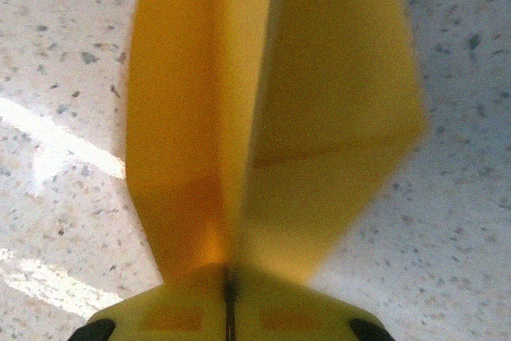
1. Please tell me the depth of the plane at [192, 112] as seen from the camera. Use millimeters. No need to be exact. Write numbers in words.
One hundred eight millimetres.
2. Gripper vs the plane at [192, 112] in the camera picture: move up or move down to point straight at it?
Up.
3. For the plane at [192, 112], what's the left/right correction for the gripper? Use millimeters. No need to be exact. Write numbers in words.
Left eleven millimetres.
